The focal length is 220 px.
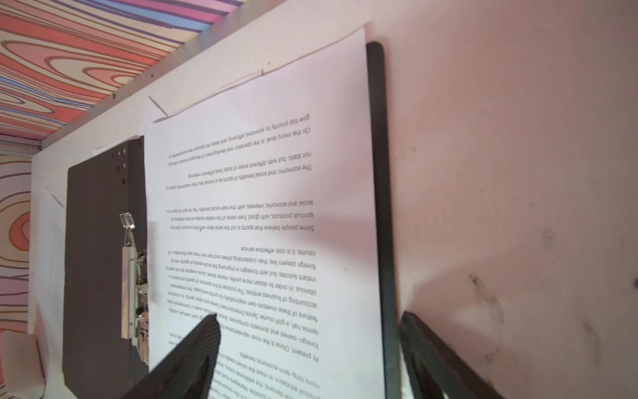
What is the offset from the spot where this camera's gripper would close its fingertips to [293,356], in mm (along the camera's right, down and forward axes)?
(-7, 34, 33)

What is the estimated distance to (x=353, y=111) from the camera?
0.113 m

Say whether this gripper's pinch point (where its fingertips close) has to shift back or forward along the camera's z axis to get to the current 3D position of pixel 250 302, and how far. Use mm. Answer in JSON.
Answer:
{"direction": "forward", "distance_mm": 51}

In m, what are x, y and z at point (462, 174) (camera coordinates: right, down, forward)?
(0.062, -0.009, 0.089)

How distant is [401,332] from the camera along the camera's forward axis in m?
0.093

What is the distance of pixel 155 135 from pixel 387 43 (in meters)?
0.216

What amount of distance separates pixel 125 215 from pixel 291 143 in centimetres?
18.2

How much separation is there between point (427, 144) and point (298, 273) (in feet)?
0.293

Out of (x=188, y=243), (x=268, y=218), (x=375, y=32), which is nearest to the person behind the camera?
(x=375, y=32)

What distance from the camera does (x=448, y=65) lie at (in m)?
0.092

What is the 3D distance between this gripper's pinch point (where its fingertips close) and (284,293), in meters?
0.040

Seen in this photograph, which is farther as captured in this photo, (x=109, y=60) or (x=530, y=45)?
(x=109, y=60)

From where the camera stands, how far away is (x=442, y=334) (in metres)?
0.091

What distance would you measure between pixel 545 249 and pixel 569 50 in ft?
0.206

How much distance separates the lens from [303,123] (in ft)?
0.421

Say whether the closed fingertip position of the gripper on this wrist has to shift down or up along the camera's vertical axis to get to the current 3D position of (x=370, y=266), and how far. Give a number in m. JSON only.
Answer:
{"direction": "up", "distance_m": 0.020}

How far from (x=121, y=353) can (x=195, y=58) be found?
0.961ft

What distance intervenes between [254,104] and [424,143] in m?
0.107

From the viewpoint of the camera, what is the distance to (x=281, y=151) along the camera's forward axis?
13.6 cm

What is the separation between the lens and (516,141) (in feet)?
0.265

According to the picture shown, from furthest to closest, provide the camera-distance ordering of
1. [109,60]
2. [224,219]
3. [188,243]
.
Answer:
[109,60] → [188,243] → [224,219]

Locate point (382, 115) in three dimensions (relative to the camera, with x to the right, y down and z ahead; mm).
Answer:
(36, -37, 105)

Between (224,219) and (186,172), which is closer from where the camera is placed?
(224,219)

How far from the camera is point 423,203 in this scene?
96 millimetres

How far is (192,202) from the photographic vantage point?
182 millimetres

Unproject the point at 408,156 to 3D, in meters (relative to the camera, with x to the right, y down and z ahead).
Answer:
(0.045, -0.018, 0.099)
